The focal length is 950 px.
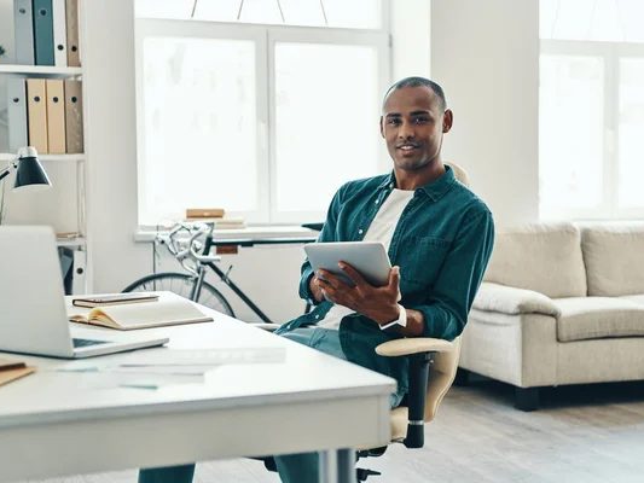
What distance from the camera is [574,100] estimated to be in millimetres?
5751

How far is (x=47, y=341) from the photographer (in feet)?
5.19

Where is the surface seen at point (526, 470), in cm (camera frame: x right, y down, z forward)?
(72, 81, 335)

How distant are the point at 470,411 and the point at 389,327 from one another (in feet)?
7.41

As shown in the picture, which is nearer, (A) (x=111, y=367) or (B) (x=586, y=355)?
(A) (x=111, y=367)

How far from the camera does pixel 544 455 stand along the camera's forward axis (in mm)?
3531

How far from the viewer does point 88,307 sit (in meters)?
2.26

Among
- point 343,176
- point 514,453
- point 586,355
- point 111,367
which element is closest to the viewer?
point 111,367

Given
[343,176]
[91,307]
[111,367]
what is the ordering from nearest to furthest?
1. [111,367]
2. [91,307]
3. [343,176]

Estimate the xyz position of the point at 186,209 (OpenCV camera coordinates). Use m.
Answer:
(-0.72, -0.17, 5.05)

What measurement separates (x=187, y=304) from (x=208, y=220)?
9.44 ft

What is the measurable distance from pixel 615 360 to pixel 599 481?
1326mm

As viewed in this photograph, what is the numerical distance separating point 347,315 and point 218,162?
10.1 feet

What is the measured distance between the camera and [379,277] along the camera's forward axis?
204 cm

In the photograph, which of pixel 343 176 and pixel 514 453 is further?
pixel 343 176

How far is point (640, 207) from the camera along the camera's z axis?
594cm

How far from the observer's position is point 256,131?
5278mm

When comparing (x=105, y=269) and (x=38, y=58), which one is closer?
(x=38, y=58)

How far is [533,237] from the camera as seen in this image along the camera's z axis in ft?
16.1

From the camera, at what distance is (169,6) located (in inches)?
201

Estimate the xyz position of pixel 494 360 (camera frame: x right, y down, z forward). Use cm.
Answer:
(82, 56, 449)

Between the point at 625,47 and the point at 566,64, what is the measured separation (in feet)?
1.40

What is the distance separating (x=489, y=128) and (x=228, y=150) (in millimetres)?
1435
